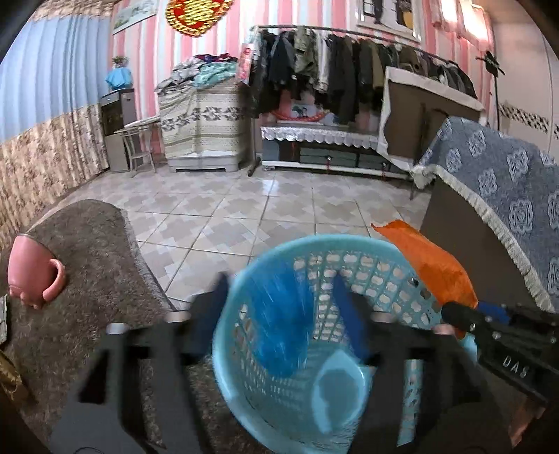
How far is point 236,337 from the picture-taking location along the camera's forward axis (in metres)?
0.157

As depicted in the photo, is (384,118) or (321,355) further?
(384,118)

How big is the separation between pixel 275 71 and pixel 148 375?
172.7cm

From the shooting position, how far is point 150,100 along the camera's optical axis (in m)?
1.898

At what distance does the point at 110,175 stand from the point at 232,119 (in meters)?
1.766

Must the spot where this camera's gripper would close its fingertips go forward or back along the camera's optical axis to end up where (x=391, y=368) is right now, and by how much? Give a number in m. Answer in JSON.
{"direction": "back", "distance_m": 0.081}

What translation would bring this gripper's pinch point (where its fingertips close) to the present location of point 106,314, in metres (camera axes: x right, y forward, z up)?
(-0.160, 0.006, -0.050)

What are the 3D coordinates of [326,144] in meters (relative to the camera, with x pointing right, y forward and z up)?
(0.396, 1.734, 0.664)

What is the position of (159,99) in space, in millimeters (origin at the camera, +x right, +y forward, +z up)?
(-1094, 1504, 1120)

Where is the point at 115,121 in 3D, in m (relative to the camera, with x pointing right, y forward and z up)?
(-1.914, 1.765, 1.181)

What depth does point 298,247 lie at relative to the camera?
23.9 cm

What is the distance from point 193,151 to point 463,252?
6.477 feet

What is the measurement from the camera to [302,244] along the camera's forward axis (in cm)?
24.1

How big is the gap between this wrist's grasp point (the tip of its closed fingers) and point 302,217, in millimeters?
1123

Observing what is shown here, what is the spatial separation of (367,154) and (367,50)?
93.2cm

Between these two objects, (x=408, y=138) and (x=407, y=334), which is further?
(x=408, y=138)

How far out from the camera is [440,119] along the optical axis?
1205mm

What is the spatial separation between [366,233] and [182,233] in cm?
100.6

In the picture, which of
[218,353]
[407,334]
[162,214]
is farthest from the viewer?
[162,214]

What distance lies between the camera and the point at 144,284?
0.205 metres

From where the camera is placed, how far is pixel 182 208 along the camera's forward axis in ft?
4.308

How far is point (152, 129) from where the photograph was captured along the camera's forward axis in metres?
1.911

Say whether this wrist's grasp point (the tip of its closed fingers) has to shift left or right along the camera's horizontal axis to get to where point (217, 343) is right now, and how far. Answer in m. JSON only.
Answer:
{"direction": "left", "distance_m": 0.045}

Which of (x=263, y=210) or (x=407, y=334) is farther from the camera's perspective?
(x=263, y=210)

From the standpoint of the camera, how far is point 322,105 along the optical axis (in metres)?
1.817

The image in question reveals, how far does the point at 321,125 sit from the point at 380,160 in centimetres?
62.5

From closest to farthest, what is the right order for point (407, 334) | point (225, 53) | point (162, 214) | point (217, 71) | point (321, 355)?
point (407, 334) → point (321, 355) → point (162, 214) → point (217, 71) → point (225, 53)
